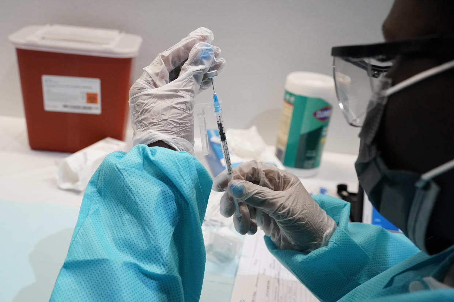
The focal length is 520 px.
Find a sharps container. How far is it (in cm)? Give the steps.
Pixel: (74, 84)
Edge pixels: (71, 151), (76, 27)
Size in the image = sqrt((76 - 71)^2 + (151 - 27)^2) = 124 px
Physical size ≈ 21.4 cm
Distance from the camera = focal length * physical size / size in the image = 520 * 21.4 / 124 = 89.7 cm
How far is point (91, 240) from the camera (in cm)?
54.7
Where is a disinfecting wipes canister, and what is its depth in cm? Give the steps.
Pixel: (304, 121)
Edge pixels: (296, 174), (311, 72)
Size in the image = sqrt((311 - 296)^2 + (174 - 72)^2) = 103 px
Physical size ≈ 18.7 cm
Distance from the camera = focal length * physical size / size in the image = 520 * 18.7 / 103 = 94.4 cm
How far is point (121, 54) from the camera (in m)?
0.862
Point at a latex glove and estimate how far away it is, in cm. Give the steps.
Pixel: (172, 91)
Edge pixels: (146, 144), (205, 28)
Size in the image = sqrt((205 - 146)^2 + (144 - 28)^2) = 130 px
Physical size ≈ 15.8 cm
Distance from the camera = focal length * physical size / size in the image = 520 * 15.8 / 130 = 63.2 cm
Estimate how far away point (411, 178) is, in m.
0.530
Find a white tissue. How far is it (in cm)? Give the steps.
Pixel: (85, 163)
Edge pixels: (58, 185), (118, 140)
Size in the image = sqrt((118 - 58)^2 + (185 - 140)^2) = 75 px
Physical size ≈ 12.4 cm
Distance from the camera = focal length * physical size / size in the image = 520 * 12.4 / 75 = 86.0 cm
